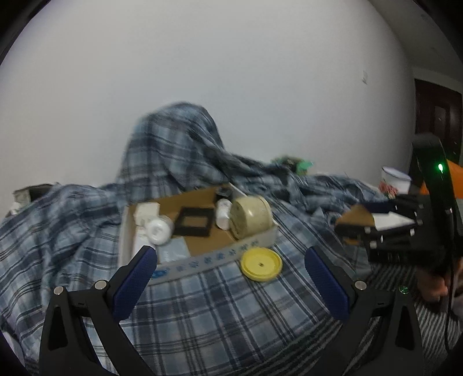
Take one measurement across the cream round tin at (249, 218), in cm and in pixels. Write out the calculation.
True size ≈ 6.2 cm
Endpoints: (242, 196), (255, 234)
Size in pixels = √((255 − 242)² + (234 − 196)²) = 40 px
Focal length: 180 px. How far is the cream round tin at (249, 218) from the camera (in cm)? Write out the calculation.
Distance = focal length × true size ÷ size in pixels = 180 × 6.2 ÷ 40 = 27.9 cm
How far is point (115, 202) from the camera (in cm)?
31.9
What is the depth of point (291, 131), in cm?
62.5
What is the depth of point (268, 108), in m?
0.547
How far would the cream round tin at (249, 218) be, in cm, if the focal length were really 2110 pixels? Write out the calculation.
Distance = focal length × true size ÷ size in pixels = 2110 × 6.2 ÷ 40 = 327.1 cm
